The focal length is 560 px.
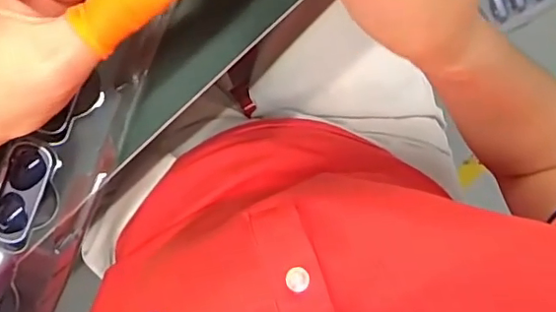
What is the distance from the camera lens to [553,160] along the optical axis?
0.360 m

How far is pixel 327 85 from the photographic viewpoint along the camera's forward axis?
506mm

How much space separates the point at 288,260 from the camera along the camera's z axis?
0.931ft

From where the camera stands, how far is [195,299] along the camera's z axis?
270 millimetres

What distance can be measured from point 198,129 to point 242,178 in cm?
15.7

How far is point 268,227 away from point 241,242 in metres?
0.016

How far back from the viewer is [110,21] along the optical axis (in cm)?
17.6

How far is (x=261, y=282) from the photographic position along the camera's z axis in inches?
10.94

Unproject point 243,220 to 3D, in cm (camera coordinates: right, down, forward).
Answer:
(-1.9, 3.4, 30.5)

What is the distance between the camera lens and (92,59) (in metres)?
0.181

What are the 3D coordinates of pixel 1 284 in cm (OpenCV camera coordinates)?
(-16.2, 7.4, 32.6)

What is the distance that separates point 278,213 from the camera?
0.304 m

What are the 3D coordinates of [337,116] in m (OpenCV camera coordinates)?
(0.054, -0.038, 0.518)

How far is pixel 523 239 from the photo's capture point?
272 millimetres
